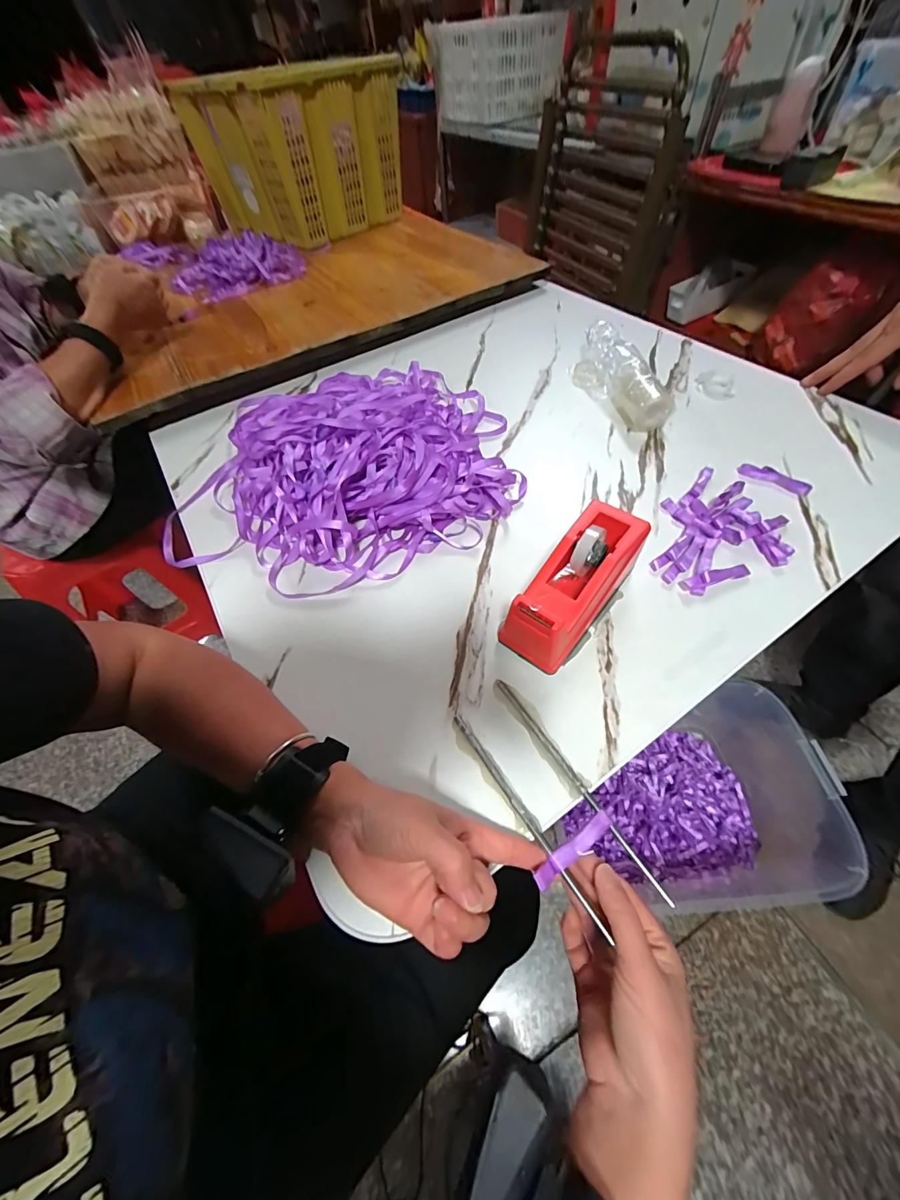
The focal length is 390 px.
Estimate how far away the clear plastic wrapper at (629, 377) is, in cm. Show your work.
Edge pixels: (583, 345), (667, 419)
True size ~ 16.0 cm
Size in the image = sqrt((667 - 583)**2 + (419 - 345)**2) = 112 px
Distance from the camera = focal length * true size / size in the image = 390 * 16.0 / 112 = 55.7 cm
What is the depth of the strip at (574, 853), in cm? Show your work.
Edge pixels: (535, 882), (609, 818)
True size ~ 6.6 cm
Size in the image = sqrt((609 - 535)**2 + (882 - 818)**2) = 98 px
Distance from the camera = focal length * true size / size in the image = 390 * 6.6 / 98 = 26.3 cm
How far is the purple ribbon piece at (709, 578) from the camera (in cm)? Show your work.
Edge pixels: (682, 590), (744, 565)
True size ~ 6.4 cm
Size in the image = sqrt((744 - 682)**2 + (590 - 565)**2) = 67 px
Distance from the camera = focal length * true size / size in the image = 390 * 6.4 / 67 = 37.3 cm
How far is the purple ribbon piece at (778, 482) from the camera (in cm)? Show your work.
Edge pixels: (738, 467), (810, 491)
True size ~ 8.5 cm
Size in the image = sqrt((810 - 738)**2 + (491 - 467)**2) = 76 px
Distance from the camera = focal length * true size / size in the image = 390 * 8.5 / 76 = 43.6 cm
